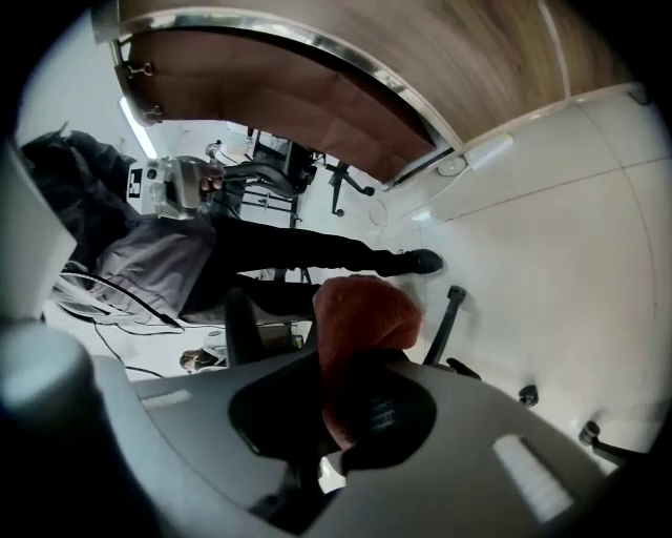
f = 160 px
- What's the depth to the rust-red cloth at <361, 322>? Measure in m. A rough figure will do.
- Close to 0.09m.
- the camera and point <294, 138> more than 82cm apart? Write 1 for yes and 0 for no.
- 0
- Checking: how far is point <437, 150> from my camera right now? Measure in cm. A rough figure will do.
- Looks like 39cm.
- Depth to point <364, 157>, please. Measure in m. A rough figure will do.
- About 0.46m from the camera.
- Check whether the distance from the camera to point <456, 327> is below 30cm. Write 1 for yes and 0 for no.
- 0
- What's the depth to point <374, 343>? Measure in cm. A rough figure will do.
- It's 9cm away.
